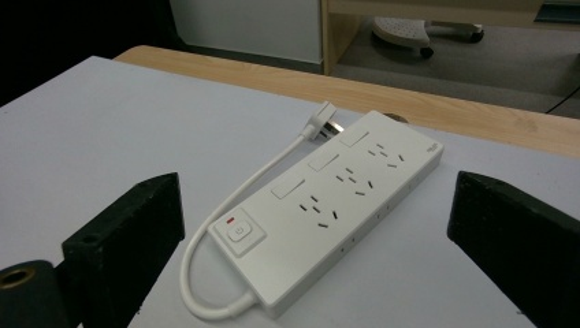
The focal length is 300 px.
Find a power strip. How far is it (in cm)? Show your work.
Position in the image: (342, 198)
Edges: (296, 164), (362, 236)
Apparent size = √((362 - 296)² + (236 - 164)²) = 98 px
Real size ≈ 8.7 cm
Depth = focal length × real size / apparent size = 300 × 8.7 / 98 = 26.6 cm
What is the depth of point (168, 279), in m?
0.239
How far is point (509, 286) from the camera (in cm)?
7.6
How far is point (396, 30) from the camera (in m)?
1.665
